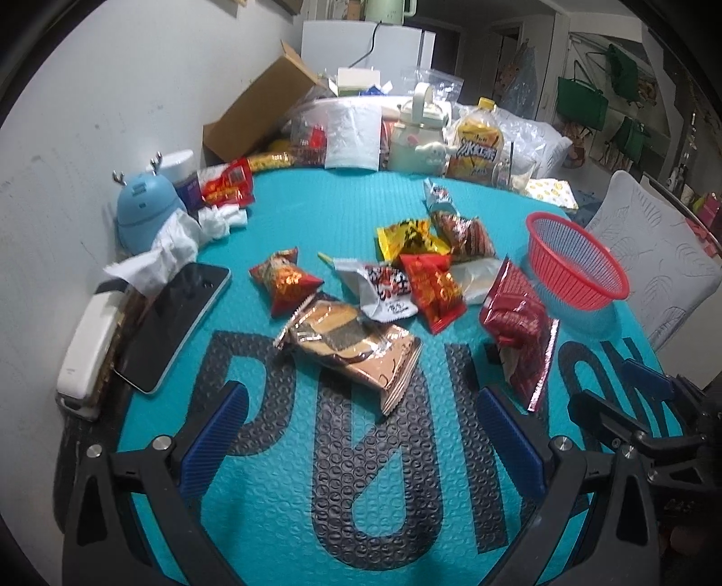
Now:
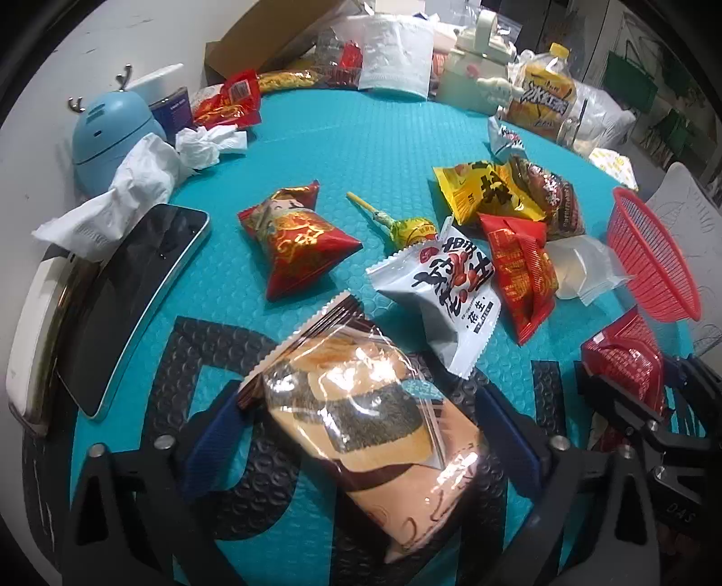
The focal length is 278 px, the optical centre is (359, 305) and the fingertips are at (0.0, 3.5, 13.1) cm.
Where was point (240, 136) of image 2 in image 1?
[242, 214]
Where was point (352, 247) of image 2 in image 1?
[319, 283]
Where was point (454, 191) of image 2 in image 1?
[389, 243]
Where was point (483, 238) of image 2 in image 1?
[403, 270]
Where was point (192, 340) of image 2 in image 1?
[225, 342]
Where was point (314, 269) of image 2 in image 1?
[298, 296]
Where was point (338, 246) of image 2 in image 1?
[311, 283]
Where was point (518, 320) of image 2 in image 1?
[430, 318]
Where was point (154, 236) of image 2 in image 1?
[186, 284]
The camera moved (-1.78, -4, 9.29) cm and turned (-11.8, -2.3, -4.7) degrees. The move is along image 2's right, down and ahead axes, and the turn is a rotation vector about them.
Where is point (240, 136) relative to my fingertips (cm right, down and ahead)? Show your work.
Same point in image 1: (242, 214)
Lens distortion: too large to triangulate
Depth by eye ≈ 19.1 cm
Right of the camera ≈ -10.3 cm
Down from the camera ≈ -14.6 cm
Offset = (right, down, depth) - fingertips = (-10.3, -14.6, 19.1) - (0.0, 3.5, 13.1) = (-10.3, -18.1, 6.0) cm
Between the fingers? no
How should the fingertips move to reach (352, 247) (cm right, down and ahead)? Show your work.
Same point in image 1: (319, 283)
Lens distortion: small
Corrected for the turn = (319, 283) rotated by (11.8, 2.3, 4.7) degrees = (333, 221)
Parallax in y = 221 - 247 = -26 px
Pixels from centre = 221 - 305 = -84 px
Depth = (focal length · move down - pixels from centre · move ahead) / parallax = (278 · (-4) - (-84) · 9.29) / (-26) = (-1112 - (-780.36)) / (-26) = -331.64 / (-26) = 12.8 cm
Right of the camera = (x - centre x) · depth / focal length = (352 - 359) · 12.8 / 278 = -0.3 cm
Down from the camera = (y - centre y) · depth / focal length = (247 - 305) · 12.8 / 278 = -2.7 cm
Offset = (right, down, depth) - fingertips = (-0.3, -2.7, 12.8) - (0.0, 3.5, 13.1) = (-0.3, -6.2, -0.3) cm
Between the fingers? no
